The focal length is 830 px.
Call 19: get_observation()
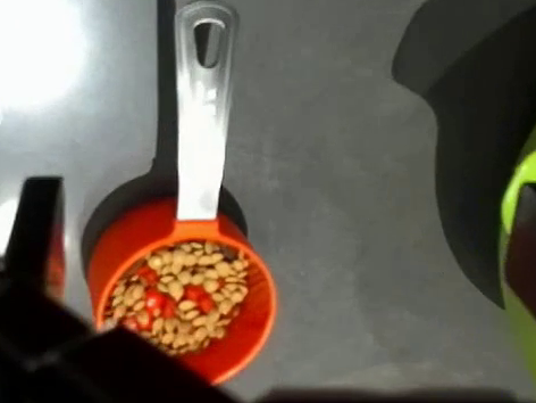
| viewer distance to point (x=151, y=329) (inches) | 11.8 |
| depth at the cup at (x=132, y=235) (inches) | 11.0 |
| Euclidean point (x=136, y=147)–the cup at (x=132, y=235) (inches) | 1.2 |
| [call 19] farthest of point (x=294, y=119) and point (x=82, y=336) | point (x=294, y=119) |
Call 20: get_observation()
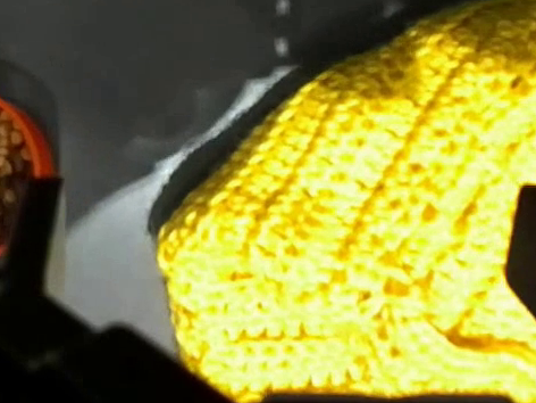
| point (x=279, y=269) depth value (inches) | 10.6 |
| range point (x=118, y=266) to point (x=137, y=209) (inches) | 1.0 |
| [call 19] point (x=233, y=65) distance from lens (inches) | 11.2 |
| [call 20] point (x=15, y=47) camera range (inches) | 11.8 |
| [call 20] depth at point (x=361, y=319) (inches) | 10.9 |
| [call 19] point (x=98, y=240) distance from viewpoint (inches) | 11.6 |
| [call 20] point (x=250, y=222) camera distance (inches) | 10.7 |
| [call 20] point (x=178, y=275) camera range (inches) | 11.3 |
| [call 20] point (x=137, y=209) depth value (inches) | 12.7 |
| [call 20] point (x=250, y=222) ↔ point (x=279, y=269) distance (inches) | 0.7 |
